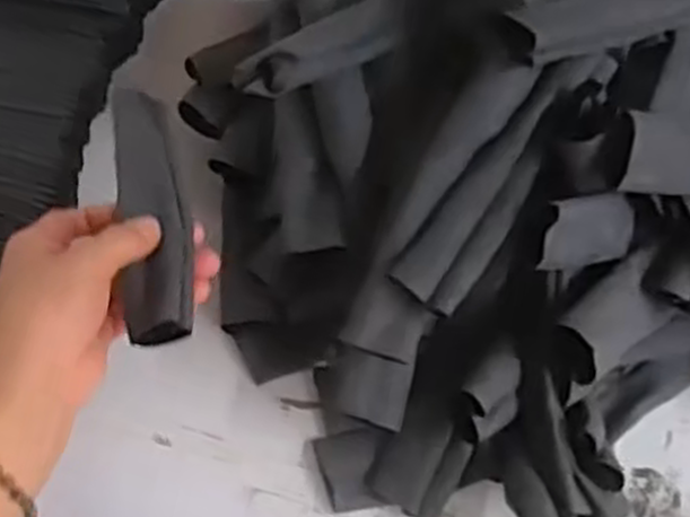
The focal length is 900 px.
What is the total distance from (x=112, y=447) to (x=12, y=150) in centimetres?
19.8

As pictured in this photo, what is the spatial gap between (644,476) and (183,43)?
1.367ft

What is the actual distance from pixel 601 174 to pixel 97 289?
0.844 ft

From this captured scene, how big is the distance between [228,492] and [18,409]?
0.518 feet

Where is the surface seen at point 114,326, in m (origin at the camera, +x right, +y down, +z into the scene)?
(-0.121, 0.036, 0.463)

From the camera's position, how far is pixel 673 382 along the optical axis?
0.560 meters

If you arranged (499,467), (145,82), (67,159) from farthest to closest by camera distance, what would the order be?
1. (145,82)
2. (67,159)
3. (499,467)

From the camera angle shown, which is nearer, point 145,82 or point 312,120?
point 312,120

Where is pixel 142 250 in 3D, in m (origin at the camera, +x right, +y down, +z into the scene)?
(-0.104, -0.004, 0.452)

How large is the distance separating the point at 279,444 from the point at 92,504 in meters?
0.109

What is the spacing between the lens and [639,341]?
0.533 m

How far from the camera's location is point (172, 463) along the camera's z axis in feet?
1.643

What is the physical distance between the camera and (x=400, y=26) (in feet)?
1.754

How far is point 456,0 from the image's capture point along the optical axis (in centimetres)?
51.4

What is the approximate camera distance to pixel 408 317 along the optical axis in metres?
0.471

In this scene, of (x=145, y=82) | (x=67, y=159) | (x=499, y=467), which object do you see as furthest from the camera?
(x=145, y=82)

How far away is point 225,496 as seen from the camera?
49.7 centimetres

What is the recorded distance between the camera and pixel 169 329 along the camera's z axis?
43.5 centimetres

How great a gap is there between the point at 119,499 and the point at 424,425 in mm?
169

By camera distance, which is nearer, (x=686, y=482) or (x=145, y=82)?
(x=686, y=482)

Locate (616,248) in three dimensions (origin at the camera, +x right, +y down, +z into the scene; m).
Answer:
(0.140, -0.006, 0.531)

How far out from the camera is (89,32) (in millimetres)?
597
